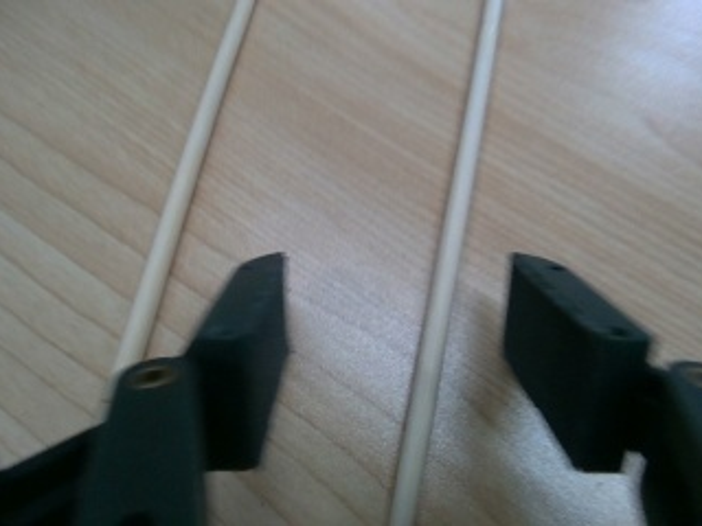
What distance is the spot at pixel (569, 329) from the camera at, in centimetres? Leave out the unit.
7.0

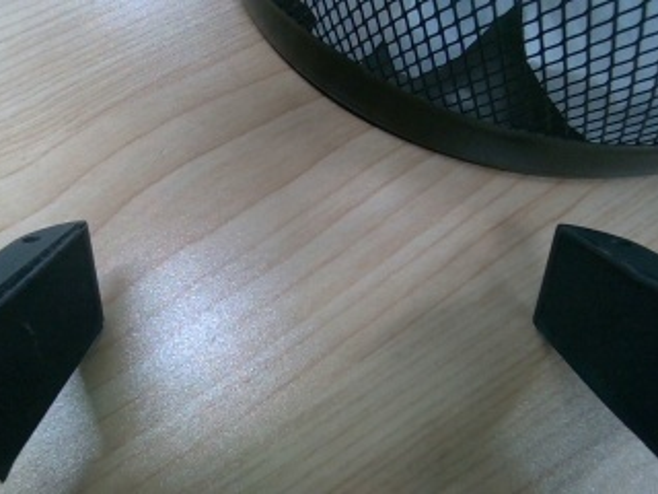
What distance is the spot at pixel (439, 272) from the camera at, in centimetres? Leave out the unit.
11.9

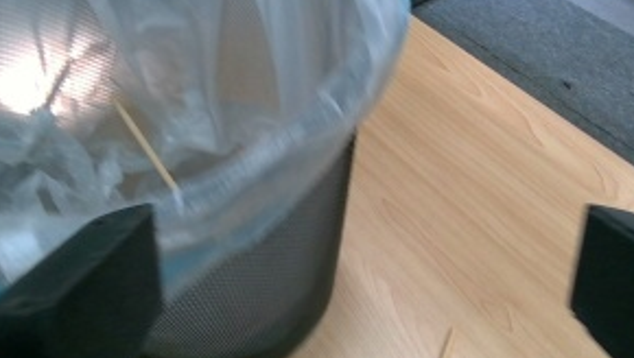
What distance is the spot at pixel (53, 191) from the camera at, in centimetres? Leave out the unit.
29.7

